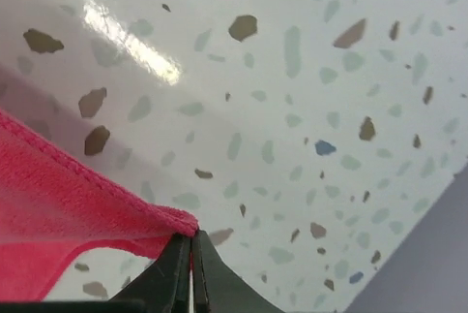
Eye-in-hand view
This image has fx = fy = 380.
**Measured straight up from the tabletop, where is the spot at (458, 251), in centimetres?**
2.8 cm

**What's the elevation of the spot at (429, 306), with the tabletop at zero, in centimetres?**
4.1 cm

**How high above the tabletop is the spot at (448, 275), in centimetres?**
3.6 cm

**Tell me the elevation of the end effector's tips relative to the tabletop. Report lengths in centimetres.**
10.6 cm

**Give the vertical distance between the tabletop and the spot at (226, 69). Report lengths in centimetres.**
0.0 cm

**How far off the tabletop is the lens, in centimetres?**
22.8 cm

